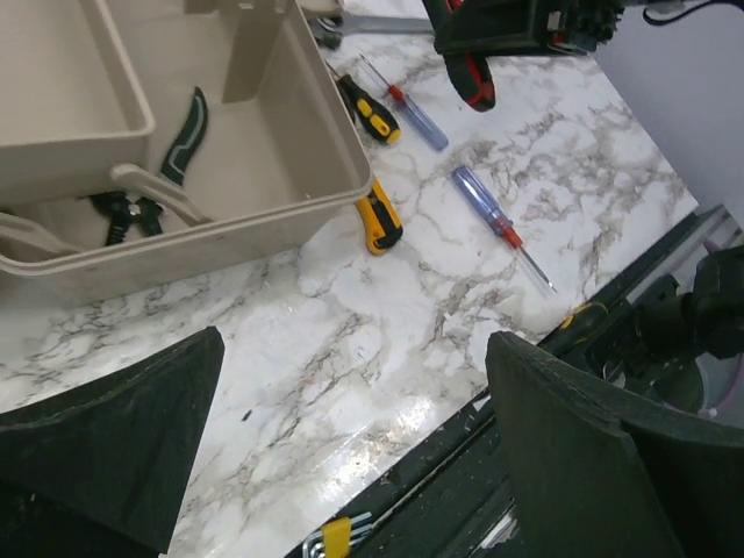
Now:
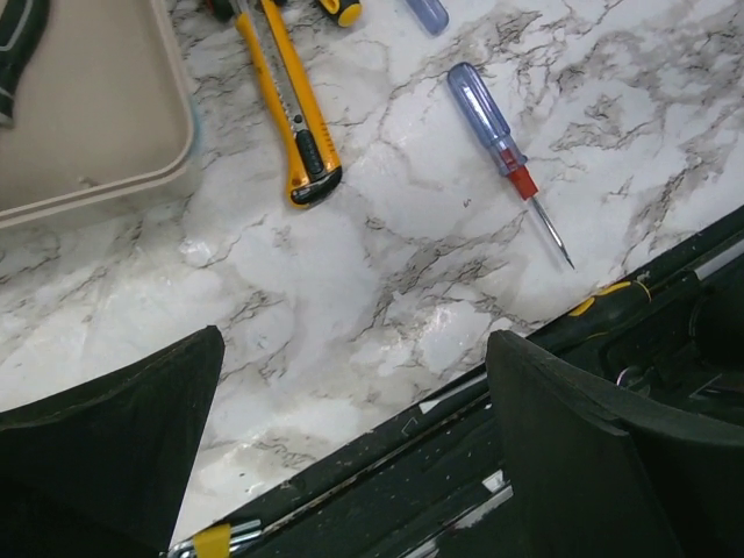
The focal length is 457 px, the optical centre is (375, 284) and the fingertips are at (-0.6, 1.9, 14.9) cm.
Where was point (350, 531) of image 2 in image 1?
[446, 511]
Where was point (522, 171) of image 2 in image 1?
[511, 230]
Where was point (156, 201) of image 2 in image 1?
[277, 249]
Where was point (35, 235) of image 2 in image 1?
[191, 273]
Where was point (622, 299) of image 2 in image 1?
[591, 313]
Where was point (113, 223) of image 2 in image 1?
[247, 265]
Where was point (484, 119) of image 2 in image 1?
[481, 198]
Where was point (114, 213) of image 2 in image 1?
[248, 257]
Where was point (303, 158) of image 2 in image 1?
[379, 219]
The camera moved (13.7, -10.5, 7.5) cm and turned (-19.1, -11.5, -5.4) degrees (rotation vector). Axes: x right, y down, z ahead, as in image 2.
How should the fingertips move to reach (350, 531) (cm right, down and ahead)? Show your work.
Match in image 1: (446, 511)
Lens distortion: small
Without the rotation = (446, 511) rotated by (19.1, 11.5, 5.4) degrees = (518, 358)
Shift in y = 358 - 531 = -173 px
Pixels from centre = 358 - 284 = 74 px
Depth = (focal length * move down - pixels from centre * move ahead) / shift = (457 * (-10.5) - 74 * 7.5) / (-173) = (-4798.5 - 555) / (-173) = -5353.5 / (-173) = 30.9 cm
Right of the camera = (x - centre x) * depth / focal length = (350 - 375) * 30.9 / 457 = -1.7 cm
Down from the camera = (y - centre y) * depth / focal length = (531 - 284) * 30.9 / 457 = 16.7 cm
Offset = (right, down, depth) - fingertips = (-1.7, 16.7, 30.9) - (-0.6, 1.9, 14.9) = (-1.1, 14.8, 16.0) cm
Between the fingers? no
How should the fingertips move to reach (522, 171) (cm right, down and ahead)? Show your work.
Match in image 1: (511, 230)
Lens distortion: small
Without the rotation = (511, 230) rotated by (19.1, 11.5, 5.4) degrees = (654, 70)
Shift in x = 654 - 522 = 132 px
Pixels from centre = 654 - 375 = 279 px
Depth = (focal length * move right - pixels from centre * move ahead) / shift = (457 * 13.7 - 279 * 7.5) / 132 = (6260.9 - 2092.5) / 132 = 4168.4 / 132 = 31.6 cm
Right of the camera ~ 10.3 cm
Down from the camera ~ -7.9 cm
Offset = (right, down, depth) - fingertips = (10.3, -7.9, 31.6) - (-0.6, 1.9, 14.9) = (10.9, -9.8, 16.7) cm
Between the fingers? no
